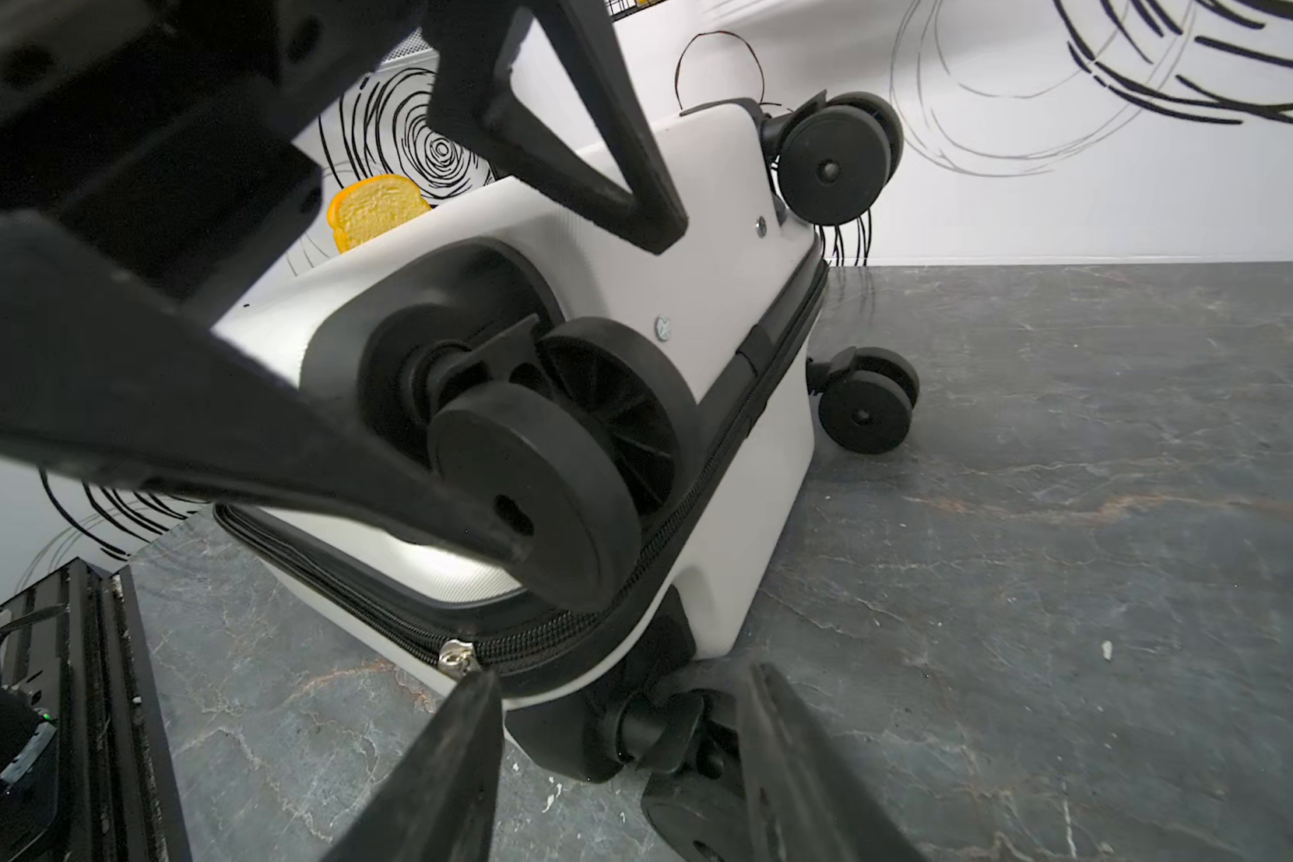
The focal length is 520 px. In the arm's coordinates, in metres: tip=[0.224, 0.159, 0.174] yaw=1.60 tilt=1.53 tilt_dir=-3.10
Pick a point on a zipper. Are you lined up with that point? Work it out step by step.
Zipper: pixel (511, 649)
Where the gripper would land, going straight down: below the image
Offset right in the image ≈ -0.049 m
Offset up in the image ≈ 0.048 m
Image right, in the arm's axes = (cos(yaw), sin(yaw)) = (cos(1.60), sin(1.60)) = (-0.029, 1.000)
Image up, in the arm's axes = (-sin(yaw), cos(yaw)) = (-1.000, -0.029)
Move = offset right × image right + offset up × image up = -0.049 × (-0.029, 1.000) + 0.048 × (-1.000, -0.029) = (-0.047, -0.050) m
Target = tip + move = (0.224, 0.159) + (-0.047, -0.050) = (0.177, 0.109) m
Distance to move = √((-0.047)² + (-0.050)²) = 0.069 m
Lined up (within 0.02 m)? 0.069 ≥ 0.02, so no
